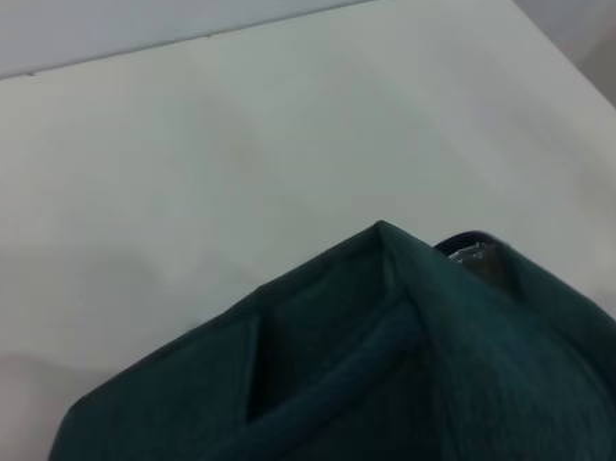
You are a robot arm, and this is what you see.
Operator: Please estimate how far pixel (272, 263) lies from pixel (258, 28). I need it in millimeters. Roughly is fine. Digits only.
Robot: 187
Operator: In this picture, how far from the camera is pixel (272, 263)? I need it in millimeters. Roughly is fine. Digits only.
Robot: 446
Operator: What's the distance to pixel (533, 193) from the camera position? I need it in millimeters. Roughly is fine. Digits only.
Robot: 617
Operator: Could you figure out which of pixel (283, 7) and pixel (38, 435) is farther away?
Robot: pixel (283, 7)
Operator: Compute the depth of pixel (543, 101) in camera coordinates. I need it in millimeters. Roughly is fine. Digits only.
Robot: 701
